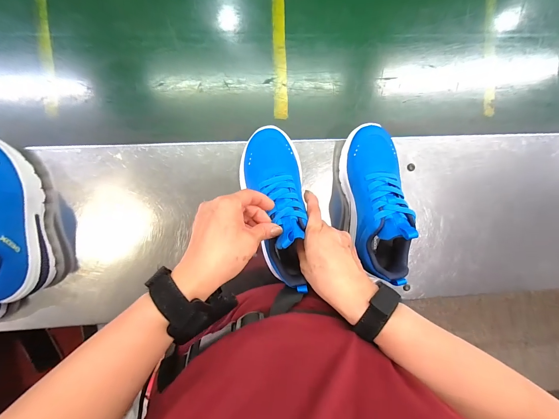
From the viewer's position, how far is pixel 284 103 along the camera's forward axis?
42.4cm

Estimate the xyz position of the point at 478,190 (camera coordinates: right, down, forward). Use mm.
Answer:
(323, -30, 432)

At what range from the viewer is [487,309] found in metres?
1.251

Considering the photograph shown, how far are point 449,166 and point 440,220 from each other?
0.089 metres

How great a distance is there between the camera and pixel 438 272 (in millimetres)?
442

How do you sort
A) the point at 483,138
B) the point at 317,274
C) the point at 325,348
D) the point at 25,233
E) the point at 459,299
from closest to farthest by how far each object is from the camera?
the point at 325,348
the point at 317,274
the point at 25,233
the point at 483,138
the point at 459,299

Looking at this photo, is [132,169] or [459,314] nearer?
[132,169]

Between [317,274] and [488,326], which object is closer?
[317,274]

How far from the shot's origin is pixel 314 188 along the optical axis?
40.8 cm

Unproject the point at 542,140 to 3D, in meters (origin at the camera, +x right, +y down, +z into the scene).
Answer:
(0.420, -0.110, 0.427)

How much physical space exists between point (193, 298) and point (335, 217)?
0.292 meters

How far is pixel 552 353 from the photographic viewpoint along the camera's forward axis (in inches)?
51.93

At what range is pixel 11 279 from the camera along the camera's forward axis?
0.336 metres

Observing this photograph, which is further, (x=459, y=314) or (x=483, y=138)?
(x=459, y=314)

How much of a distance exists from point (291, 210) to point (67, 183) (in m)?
0.335

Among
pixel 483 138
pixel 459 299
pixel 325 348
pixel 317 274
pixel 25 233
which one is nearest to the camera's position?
pixel 325 348

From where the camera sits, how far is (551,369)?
1333 millimetres

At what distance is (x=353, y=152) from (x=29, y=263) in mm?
458

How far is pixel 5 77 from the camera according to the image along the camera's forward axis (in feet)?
1.289

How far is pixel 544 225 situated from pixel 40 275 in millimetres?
781

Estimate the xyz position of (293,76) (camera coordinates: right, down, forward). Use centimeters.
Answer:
(2.2, -21.2, 42.4)

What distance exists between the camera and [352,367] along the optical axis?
8.47 inches

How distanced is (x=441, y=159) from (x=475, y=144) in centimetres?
5.4
